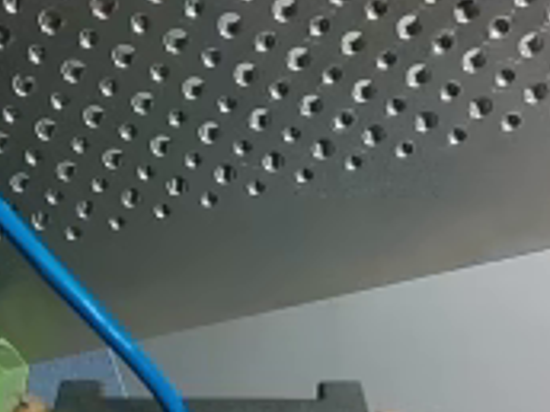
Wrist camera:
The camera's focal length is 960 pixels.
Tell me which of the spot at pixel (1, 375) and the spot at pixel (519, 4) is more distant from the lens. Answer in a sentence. Of the spot at pixel (1, 375) and the spot at pixel (519, 4), the one with the larger depth is the spot at pixel (1, 375).
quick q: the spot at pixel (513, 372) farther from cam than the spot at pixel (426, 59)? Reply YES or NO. YES
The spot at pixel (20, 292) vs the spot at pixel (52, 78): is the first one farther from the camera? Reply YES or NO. YES
